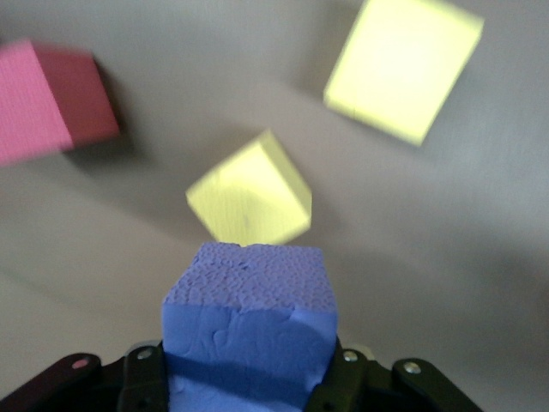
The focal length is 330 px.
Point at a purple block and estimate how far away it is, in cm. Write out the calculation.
Location: (250, 315)
Edges: (163, 327), (336, 326)
Size in pixels = sqrt((336 - 163)^2 + (327 - 326)^2) = 173 px
Physical size: about 5.6 cm
Distance from the camera = focal length * physical size / size in pixels = 330 * 5.6 / 173 = 10.7 cm
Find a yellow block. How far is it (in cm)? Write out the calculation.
Location: (407, 51)
Edges: (349, 37), (453, 84)
Size in pixels = sqrt((453 - 349)^2 + (84 - 37)^2) = 114 px
Physical size: about 6.2 cm
Distance from the camera = focal length * physical size / size in pixels = 330 * 6.2 / 114 = 17.9 cm
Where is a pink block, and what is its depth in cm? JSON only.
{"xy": [56, 109], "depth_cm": 20.3}
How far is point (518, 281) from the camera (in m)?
0.279
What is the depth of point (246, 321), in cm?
10.5
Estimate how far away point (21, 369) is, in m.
0.362
